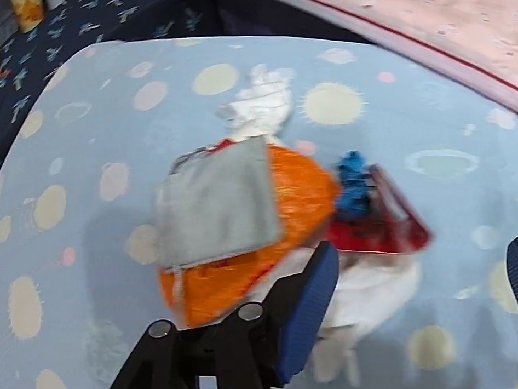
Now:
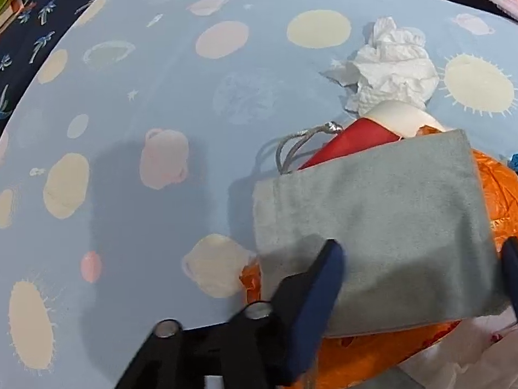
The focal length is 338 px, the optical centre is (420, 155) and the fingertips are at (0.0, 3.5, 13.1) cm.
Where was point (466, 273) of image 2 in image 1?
[257, 219]
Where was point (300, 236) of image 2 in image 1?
[176, 211]
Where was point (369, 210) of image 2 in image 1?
[209, 189]
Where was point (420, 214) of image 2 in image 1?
[234, 187]
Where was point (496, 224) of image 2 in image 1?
[287, 191]
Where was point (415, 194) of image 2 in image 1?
[232, 175]
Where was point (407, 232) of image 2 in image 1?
[227, 199]
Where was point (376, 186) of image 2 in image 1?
[213, 174]
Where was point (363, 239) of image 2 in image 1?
[206, 206]
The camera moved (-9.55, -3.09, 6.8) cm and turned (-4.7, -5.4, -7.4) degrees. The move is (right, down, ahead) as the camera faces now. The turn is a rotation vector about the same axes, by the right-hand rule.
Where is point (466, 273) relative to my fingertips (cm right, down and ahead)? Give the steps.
Match in image 1: (257, 219)
Lens distortion: too large to triangulate
Depth ≈ 11.2 cm
Right of the camera ≈ 1.6 cm
Down from the camera ≈ 4.1 cm
Offset = (right, down, depth) - fingertips = (1.6, 4.1, 11.2) - (0.0, 3.5, 13.1) = (1.6, 0.6, -1.9) cm
Between the fingers? yes
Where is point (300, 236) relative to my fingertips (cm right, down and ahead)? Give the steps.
Match in image 1: (176, 211)
Lens distortion: noticeable, but triangulation still works here
Without the rotation = (176, 211) rotated by (4.7, 5.4, 7.4) degrees = (220, 153)
Parallax in y = 153 - 236 = -83 px
Pixels from centre = 153 - 155 = -2 px
Depth = (focal length * move down - pixels from centre * move ahead) / parallax = (338 * (-3.09) - (-2) * 6.8) / (-83) = (-1044.42 - (-13.6)) / (-83) = -1030.82 / (-83) = 12.4 cm
Right of the camera ≈ -4.7 cm
Down from the camera ≈ 3.2 cm
Offset = (right, down, depth) - fingertips = (-4.7, 3.2, 12.4) - (0.0, 3.5, 13.1) = (-4.7, -0.3, -0.7) cm
Between the fingers? maybe
